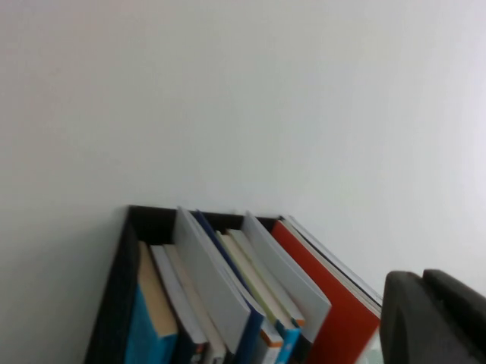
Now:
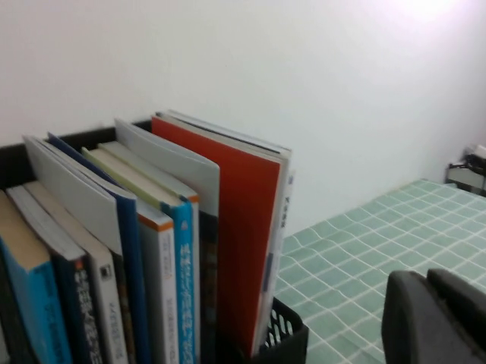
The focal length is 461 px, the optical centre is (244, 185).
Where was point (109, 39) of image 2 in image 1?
[268, 150]
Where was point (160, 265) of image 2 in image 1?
out of view
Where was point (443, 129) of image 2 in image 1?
out of view
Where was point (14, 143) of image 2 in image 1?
[169, 208]
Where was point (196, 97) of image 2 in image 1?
[315, 209]
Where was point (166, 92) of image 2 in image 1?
[293, 199]
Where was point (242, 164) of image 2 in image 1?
[347, 303]
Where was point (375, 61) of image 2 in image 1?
out of view
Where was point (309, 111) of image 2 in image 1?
[406, 246]
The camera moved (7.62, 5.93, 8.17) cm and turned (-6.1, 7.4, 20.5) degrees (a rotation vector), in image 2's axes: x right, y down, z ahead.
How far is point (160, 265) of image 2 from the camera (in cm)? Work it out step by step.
Same point in image 1: out of view, so can't triangulate
Depth: about 36.9 cm
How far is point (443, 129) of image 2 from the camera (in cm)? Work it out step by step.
Same point in image 1: out of view, so can't triangulate
Depth: about 115.9 cm
